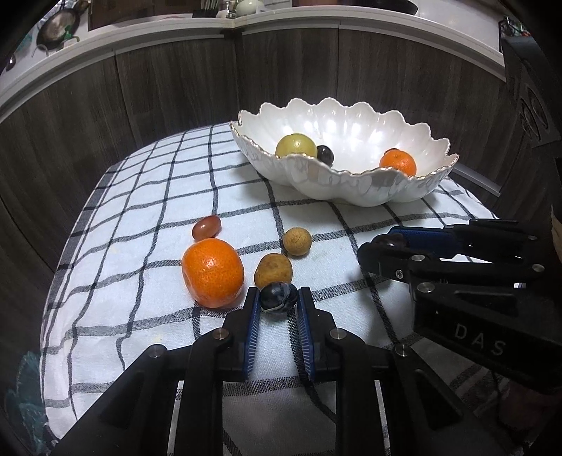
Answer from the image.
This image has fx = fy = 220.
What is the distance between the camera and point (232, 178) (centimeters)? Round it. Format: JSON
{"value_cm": 26}
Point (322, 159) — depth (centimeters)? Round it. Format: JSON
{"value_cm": 25}
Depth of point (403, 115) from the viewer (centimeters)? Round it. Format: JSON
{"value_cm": 45}
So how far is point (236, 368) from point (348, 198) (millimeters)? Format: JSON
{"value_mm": 154}
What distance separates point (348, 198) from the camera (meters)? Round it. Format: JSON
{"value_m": 0.17}
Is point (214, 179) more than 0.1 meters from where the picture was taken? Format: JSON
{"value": true}
